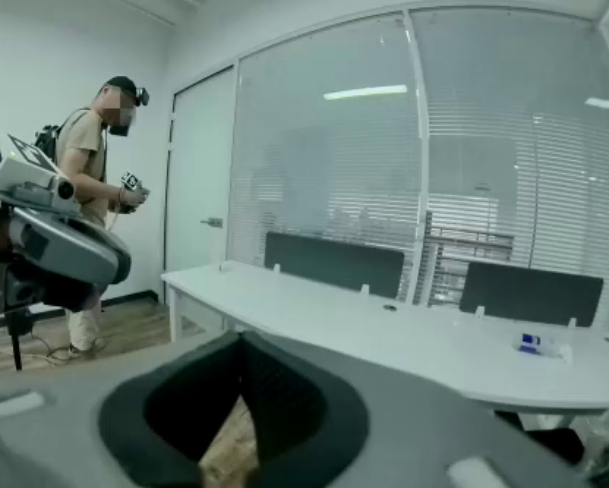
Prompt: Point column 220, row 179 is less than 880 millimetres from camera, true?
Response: no

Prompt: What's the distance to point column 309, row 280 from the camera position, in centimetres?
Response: It's about 126.7 centimetres away.

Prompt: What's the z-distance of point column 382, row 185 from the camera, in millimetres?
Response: Estimated at 1091 millimetres.

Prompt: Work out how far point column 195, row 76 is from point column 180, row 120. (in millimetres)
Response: roughly 451 millimetres

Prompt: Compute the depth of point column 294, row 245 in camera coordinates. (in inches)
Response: It's about 50.7 inches away.

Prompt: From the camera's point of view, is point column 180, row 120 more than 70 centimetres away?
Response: yes

